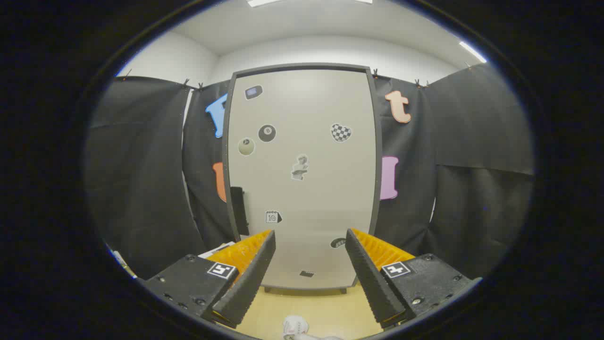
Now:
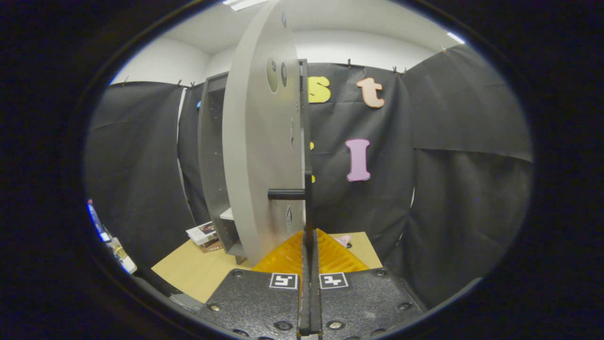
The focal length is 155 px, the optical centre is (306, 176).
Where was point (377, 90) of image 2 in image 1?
[404, 105]
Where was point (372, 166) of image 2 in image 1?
[399, 184]
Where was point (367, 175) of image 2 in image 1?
[394, 194]
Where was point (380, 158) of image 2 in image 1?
[406, 175]
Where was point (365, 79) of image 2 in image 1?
[393, 92]
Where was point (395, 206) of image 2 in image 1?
[416, 222]
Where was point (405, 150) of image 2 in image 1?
[428, 167]
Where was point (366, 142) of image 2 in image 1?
[395, 160]
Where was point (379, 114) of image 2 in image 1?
[406, 129]
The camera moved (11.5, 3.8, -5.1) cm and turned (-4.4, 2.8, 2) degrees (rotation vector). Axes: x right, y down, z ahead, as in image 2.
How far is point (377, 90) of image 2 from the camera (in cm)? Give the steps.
In image 1: (404, 105)
Lens distortion: too large to triangulate
Depth: about 83.7 cm
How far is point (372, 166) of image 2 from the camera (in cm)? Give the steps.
In image 1: (399, 184)
Lens distortion: too large to triangulate
Depth: about 96.2 cm
